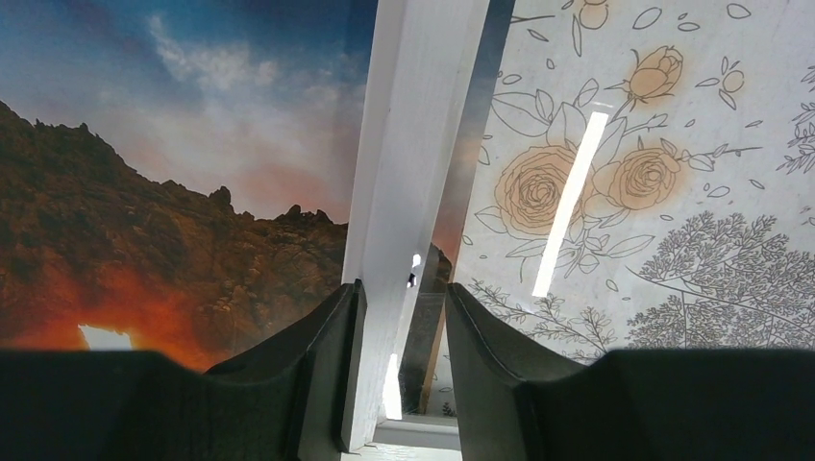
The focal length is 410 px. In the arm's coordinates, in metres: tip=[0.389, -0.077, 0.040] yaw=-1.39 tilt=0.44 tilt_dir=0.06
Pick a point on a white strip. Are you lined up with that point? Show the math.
White strip: at (573, 187)
Going straight down, the gripper lands at: (403, 286)
Gap right in the picture ≈ 0.070 m
Gap up in the picture ≈ 0.027 m
Picture right, in the arm's axes = (cos(yaw), sin(yaw)) = (cos(-1.39), sin(-1.39)) = (0.180, -0.984)
Picture up, in the arm's axes = (-sin(yaw), cos(yaw)) = (0.984, 0.180)
Move = gap right × picture right + gap up × picture up = 0.070 × (0.180, -0.984) + 0.027 × (0.984, 0.180) = (0.039, -0.064) m
New position = tip + move = (0.389, -0.077) + (0.039, -0.064) = (0.428, -0.141) m
Length of the move = √(0.039² + (-0.064)²) = 0.075 m
Lined up (within 0.02 m)? 0.075 ≥ 0.02, so no
